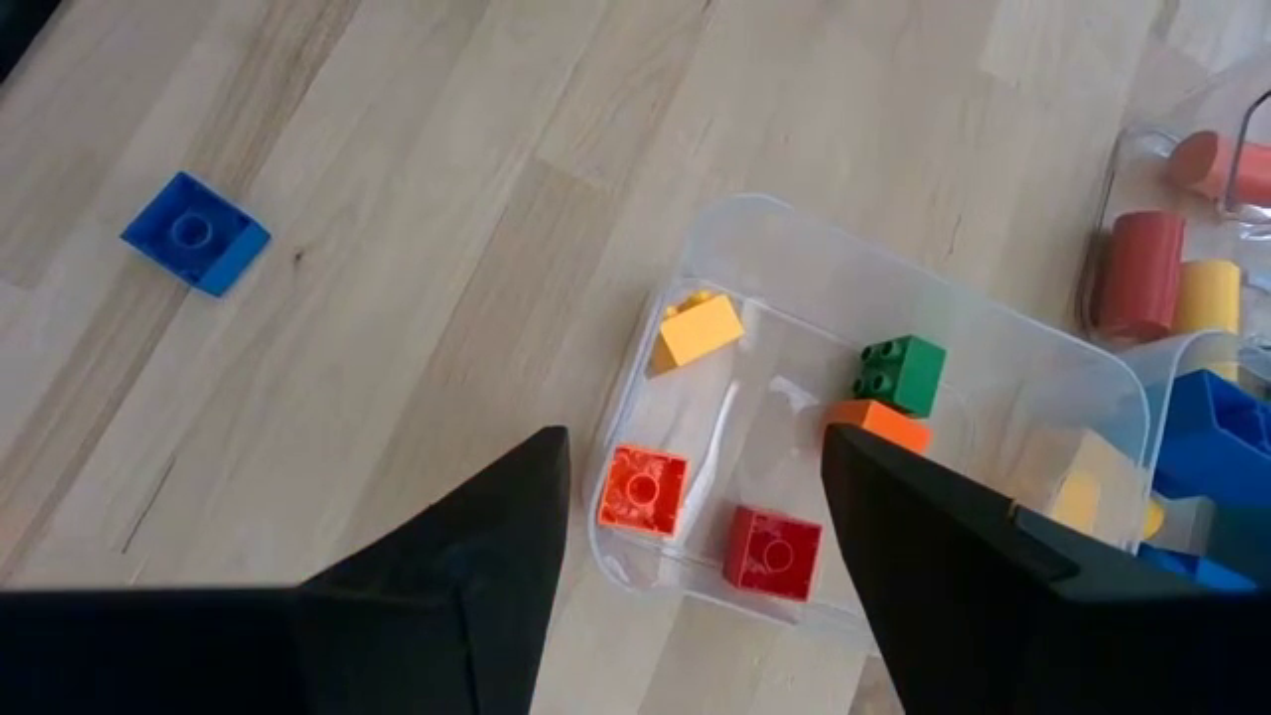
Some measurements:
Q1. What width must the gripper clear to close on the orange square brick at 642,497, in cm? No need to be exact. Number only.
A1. 3

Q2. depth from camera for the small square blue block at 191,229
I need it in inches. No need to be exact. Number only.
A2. 9

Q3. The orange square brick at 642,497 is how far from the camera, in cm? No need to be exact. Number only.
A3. 26

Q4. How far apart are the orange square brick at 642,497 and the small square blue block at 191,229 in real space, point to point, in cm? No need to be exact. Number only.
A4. 20

